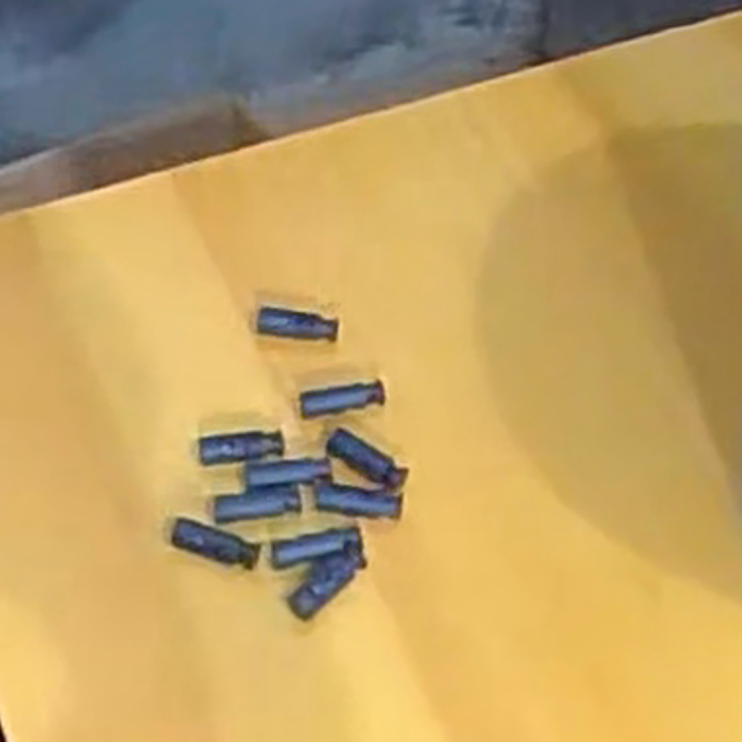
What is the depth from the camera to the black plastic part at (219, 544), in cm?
39.1
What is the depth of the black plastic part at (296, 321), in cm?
43.5
